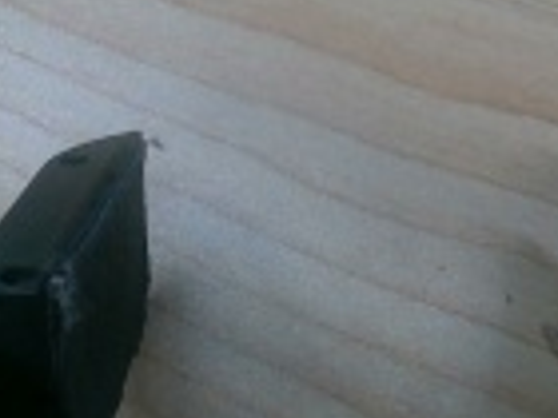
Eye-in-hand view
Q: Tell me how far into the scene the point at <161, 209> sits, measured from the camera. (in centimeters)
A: 11.6 centimeters.
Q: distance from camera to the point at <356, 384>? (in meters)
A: Estimated at 0.105 meters.
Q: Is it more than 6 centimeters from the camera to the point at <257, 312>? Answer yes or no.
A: Yes
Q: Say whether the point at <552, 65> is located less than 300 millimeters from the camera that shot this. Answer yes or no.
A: Yes
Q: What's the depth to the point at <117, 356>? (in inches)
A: Around 3.2 inches.
